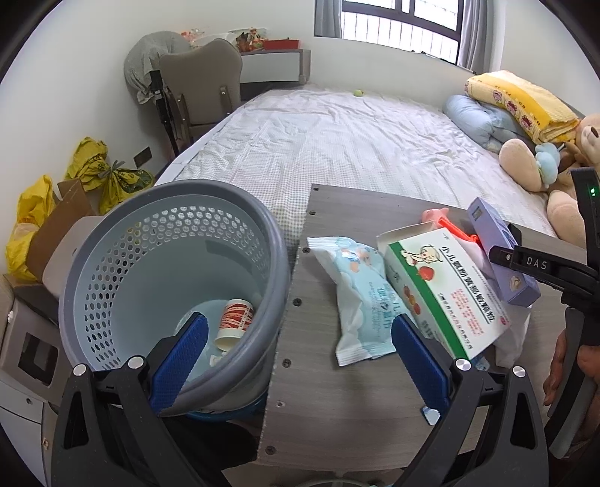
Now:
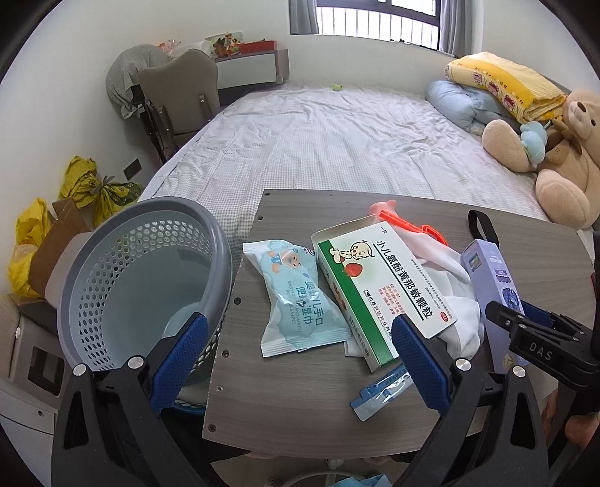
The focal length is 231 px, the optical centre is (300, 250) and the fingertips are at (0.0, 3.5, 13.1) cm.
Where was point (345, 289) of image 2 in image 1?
[422, 292]
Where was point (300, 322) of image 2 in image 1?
[380, 327]
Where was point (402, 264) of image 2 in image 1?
[465, 270]
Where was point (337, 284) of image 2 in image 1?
[412, 287]
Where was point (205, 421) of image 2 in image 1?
[262, 443]
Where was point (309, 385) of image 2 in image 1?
[382, 393]
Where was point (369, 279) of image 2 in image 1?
[442, 283]
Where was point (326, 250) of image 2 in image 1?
[398, 252]
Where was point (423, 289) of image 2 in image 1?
[485, 294]
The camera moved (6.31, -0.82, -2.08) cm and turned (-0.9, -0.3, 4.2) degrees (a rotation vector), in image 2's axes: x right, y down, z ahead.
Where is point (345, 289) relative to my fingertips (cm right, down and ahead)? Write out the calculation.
Same point in image 1: (422, 292)
Lens distortion: too large to triangulate
Estimated depth ≈ 18.4 cm
Right of the camera = (x − centre x) × depth ÷ focal length = (345 − 300) × 18.4 ÷ 231 = 3.6 cm
Down from the camera = (y − centre y) × depth ÷ focal length = (289 − 250) × 18.4 ÷ 231 = 3.1 cm
Offset = (right, down, depth) − fingertips = (3.6, 3.1, 18.4) − (0.0, 3.5, 13.1) = (3.6, -0.4, 5.3) cm
Between the fingers? no
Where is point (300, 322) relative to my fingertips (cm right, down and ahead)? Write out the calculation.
Same point in image 1: (380, 327)
Lens distortion: too large to triangulate
Estimated depth ≈ 17.7 cm
Right of the camera ≈ 0.0 cm
Down from the camera ≈ 5.7 cm
Offset = (right, down, depth) − fingertips = (0.0, 5.7, 17.7) − (0.0, 3.5, 13.1) = (0.0, 2.2, 4.6) cm
Between the fingers? no
